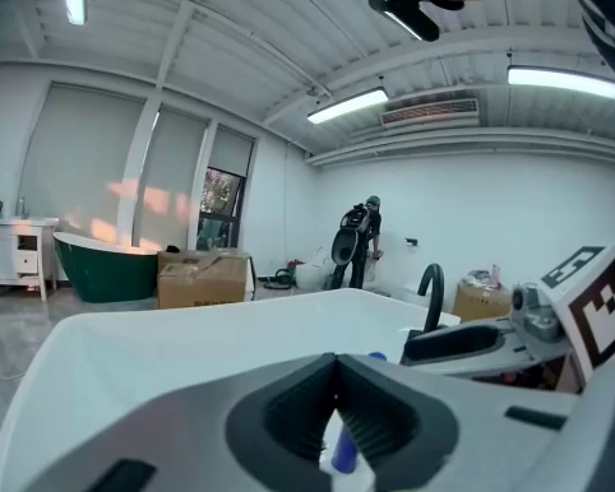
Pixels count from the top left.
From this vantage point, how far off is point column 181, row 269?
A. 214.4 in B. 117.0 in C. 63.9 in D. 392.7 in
C.
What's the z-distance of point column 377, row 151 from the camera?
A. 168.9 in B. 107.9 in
B.
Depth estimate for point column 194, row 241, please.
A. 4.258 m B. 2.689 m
B.
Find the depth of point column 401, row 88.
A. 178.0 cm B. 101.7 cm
A.
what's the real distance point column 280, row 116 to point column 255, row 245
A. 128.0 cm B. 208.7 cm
B.
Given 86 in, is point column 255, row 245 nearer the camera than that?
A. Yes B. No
B.
